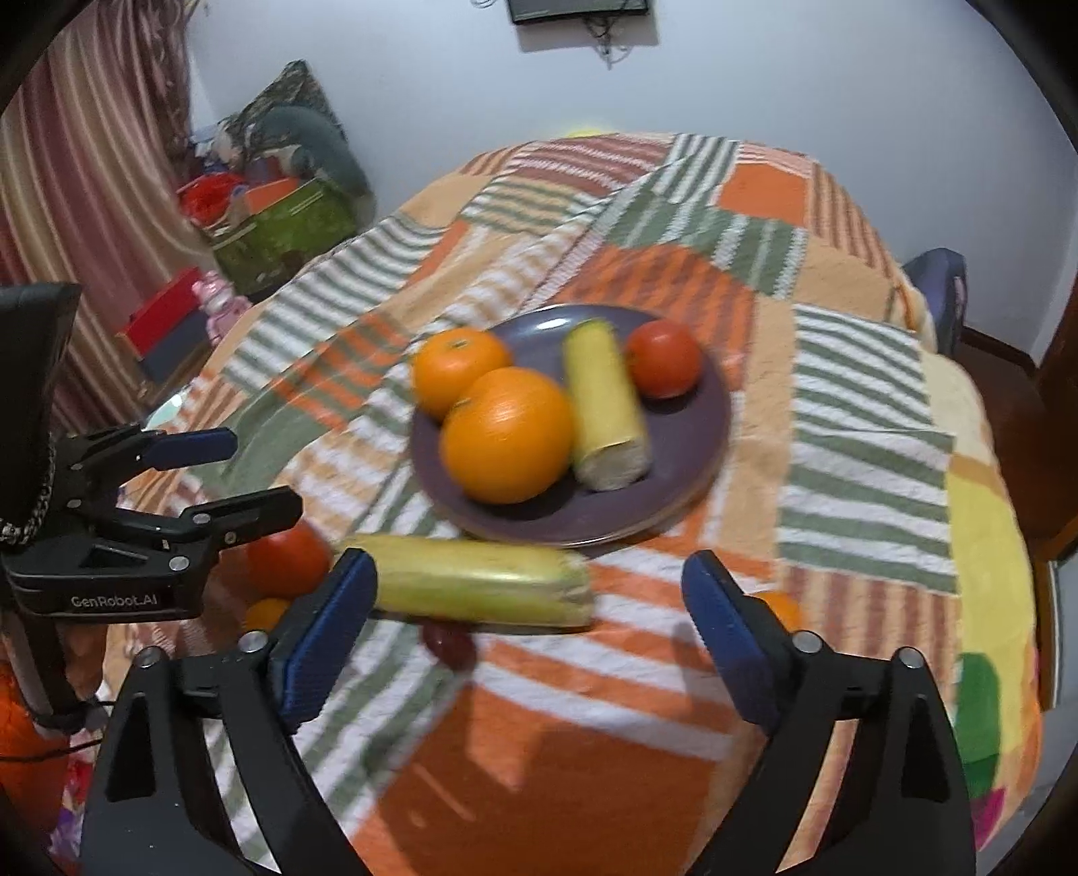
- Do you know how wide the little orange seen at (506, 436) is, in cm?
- 6.4 cm.
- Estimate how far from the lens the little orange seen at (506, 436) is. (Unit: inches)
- 7.0 in.
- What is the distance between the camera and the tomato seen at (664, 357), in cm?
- 21.3 cm.
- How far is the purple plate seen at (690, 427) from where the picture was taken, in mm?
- 215 mm.
